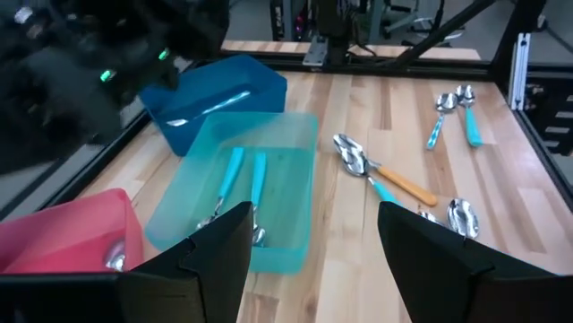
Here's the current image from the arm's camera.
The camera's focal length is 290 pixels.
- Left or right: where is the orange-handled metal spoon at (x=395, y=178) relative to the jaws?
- Right
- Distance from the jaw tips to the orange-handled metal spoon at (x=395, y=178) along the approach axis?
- 31.3 centimeters
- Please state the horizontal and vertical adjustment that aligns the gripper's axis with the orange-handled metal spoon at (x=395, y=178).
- 15.0 centimeters right, 11.5 centimeters down
